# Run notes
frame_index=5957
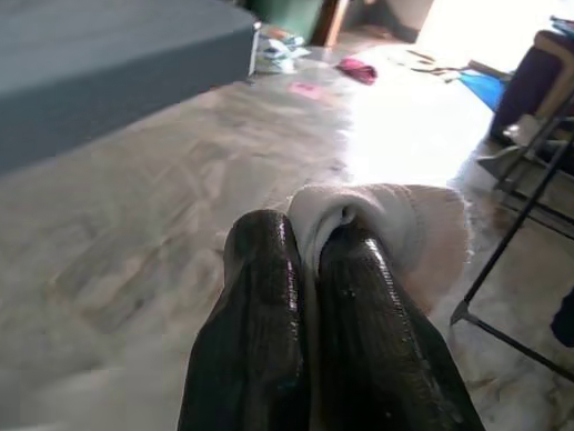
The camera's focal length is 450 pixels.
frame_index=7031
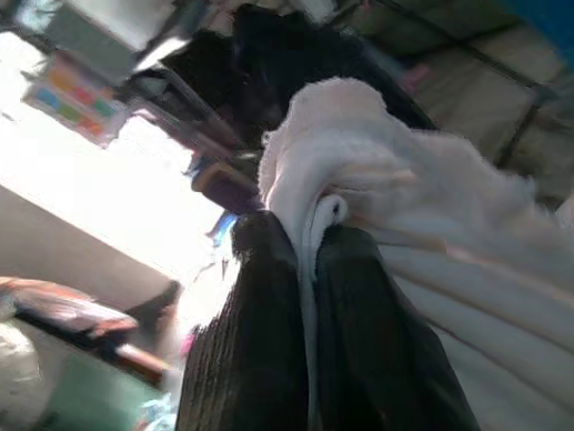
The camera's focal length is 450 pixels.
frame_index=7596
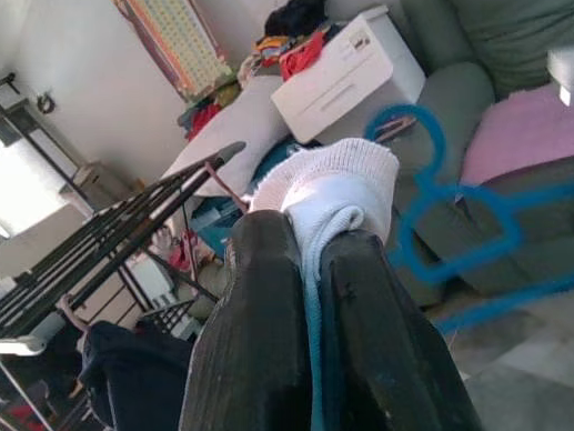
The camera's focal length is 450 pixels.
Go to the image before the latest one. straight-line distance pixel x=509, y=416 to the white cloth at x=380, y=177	59 mm
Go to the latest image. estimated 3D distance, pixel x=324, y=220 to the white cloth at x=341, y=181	13 mm
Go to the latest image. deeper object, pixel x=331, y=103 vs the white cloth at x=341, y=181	pixel x=331, y=103
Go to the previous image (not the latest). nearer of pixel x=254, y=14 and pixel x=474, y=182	pixel x=474, y=182
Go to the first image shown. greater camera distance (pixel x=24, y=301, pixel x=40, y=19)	pixel x=24, y=301
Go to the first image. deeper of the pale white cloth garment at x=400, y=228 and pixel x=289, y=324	the pale white cloth garment at x=400, y=228
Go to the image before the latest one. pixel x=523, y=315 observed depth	108 mm
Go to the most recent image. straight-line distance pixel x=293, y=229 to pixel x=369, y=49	1149 mm
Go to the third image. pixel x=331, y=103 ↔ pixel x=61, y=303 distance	863 mm
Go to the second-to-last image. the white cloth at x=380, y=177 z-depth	98 mm
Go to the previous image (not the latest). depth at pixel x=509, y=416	99 mm
